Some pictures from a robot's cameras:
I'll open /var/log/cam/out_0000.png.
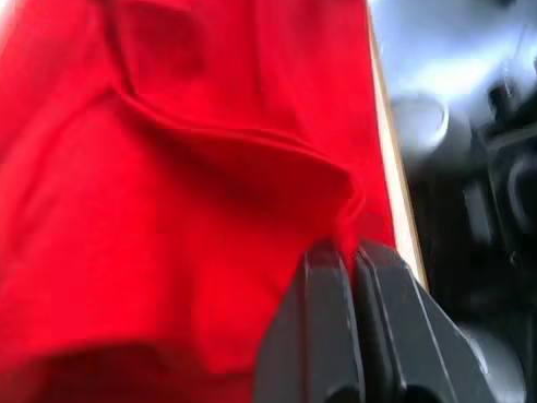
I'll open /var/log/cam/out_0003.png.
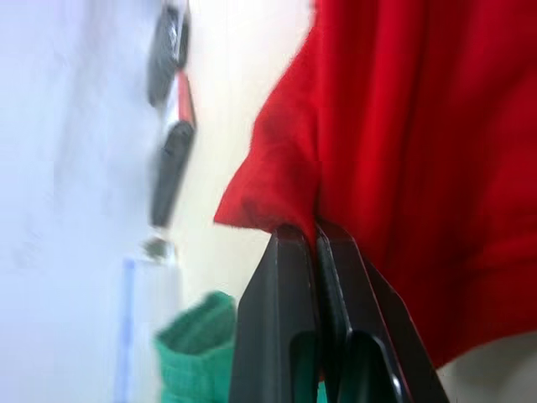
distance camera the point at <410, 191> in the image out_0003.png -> 93 millimeters
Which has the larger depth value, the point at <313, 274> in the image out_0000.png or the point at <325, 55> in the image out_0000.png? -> the point at <325, 55> in the image out_0000.png
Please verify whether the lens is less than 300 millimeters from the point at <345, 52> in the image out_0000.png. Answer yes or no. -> yes
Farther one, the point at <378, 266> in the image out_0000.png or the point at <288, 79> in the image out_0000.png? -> the point at <288, 79> in the image out_0000.png
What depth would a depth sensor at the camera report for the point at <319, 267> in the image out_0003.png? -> 72 millimeters
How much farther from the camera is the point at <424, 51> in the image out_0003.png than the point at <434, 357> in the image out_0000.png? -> 34 millimeters
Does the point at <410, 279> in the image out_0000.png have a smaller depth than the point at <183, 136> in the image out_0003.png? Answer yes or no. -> yes
